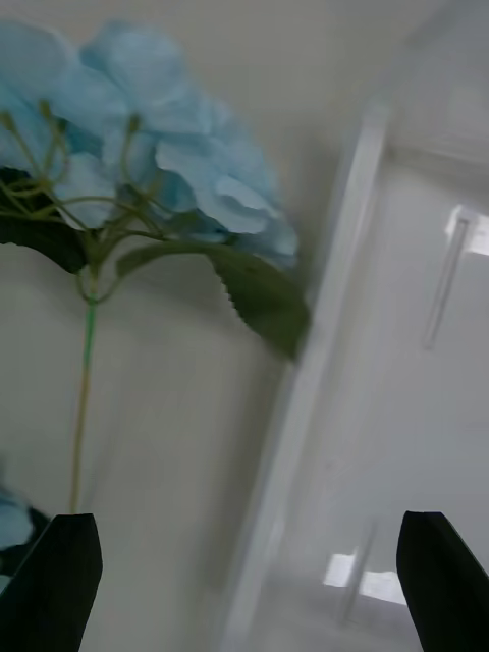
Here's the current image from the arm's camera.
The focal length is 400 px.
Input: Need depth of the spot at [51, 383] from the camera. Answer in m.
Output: ~0.254 m
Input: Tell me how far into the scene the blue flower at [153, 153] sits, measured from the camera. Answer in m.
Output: ~0.178 m
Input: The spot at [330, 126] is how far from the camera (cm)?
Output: ~22.9 cm
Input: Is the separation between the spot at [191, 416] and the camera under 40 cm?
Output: yes
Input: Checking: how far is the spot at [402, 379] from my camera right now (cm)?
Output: ~23.1 cm
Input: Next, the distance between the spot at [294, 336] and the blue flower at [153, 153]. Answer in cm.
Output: ~10.5 cm
